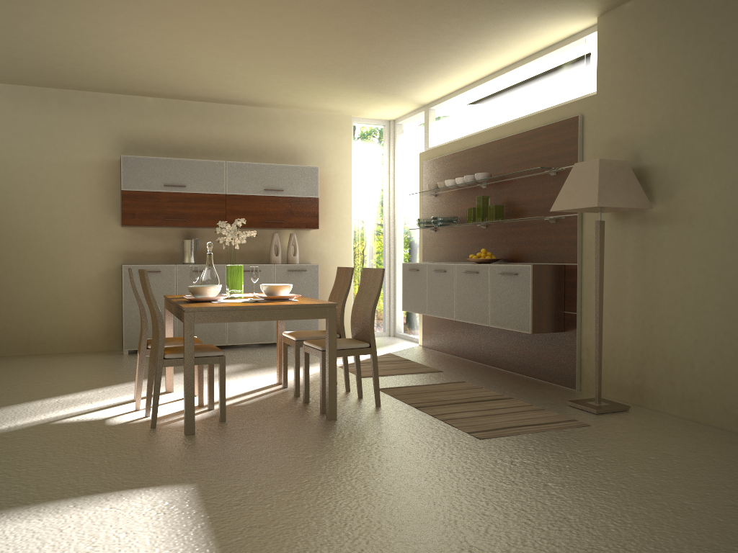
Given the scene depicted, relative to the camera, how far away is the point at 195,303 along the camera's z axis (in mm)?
4253

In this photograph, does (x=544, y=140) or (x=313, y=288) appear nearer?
(x=544, y=140)

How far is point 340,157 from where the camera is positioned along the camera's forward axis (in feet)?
27.8

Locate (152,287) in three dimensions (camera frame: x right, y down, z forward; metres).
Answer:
(-2.47, 0.13, 7.30)

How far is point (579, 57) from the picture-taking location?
5.42 metres

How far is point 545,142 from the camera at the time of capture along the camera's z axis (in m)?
5.60

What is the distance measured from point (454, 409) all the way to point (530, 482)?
4.93 feet

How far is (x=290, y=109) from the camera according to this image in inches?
321

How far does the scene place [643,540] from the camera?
97.3 inches

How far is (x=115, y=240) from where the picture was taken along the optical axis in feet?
24.5

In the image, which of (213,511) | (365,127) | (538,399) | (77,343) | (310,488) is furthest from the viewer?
(365,127)

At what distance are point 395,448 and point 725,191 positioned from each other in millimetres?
2610

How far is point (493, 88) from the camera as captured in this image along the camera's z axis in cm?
661

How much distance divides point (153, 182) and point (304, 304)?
3889 millimetres

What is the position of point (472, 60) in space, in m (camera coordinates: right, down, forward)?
(0.99, -2.08, 6.14)

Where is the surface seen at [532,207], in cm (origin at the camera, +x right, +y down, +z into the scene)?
(148, -62, 577)

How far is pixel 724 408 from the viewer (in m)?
4.04

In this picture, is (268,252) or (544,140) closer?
(544,140)

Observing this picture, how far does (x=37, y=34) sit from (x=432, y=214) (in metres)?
4.34

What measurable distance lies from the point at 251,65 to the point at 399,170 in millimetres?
2948

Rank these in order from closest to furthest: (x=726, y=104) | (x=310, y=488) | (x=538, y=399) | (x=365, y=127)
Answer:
(x=310, y=488) < (x=726, y=104) < (x=538, y=399) < (x=365, y=127)

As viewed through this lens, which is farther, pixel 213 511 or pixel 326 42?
pixel 326 42

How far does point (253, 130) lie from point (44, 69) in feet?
7.97
